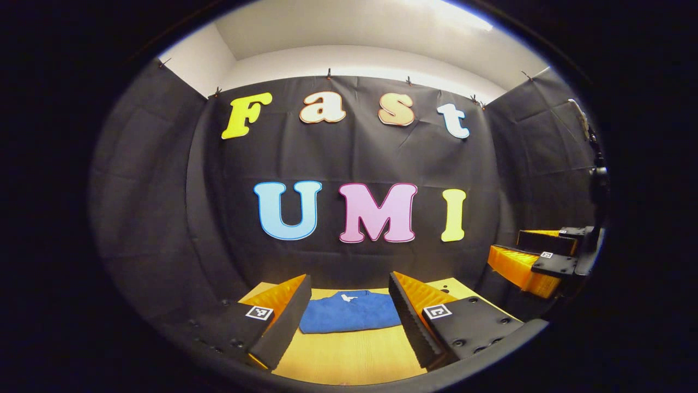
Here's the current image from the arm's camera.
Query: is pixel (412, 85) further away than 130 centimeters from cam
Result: No
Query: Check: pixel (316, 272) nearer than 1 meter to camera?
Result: Yes
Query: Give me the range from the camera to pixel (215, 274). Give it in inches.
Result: 29 inches
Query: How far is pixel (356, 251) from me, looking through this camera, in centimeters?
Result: 81 centimeters
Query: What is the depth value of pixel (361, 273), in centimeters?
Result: 82 centimeters
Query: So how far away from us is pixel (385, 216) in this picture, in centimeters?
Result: 80 centimeters
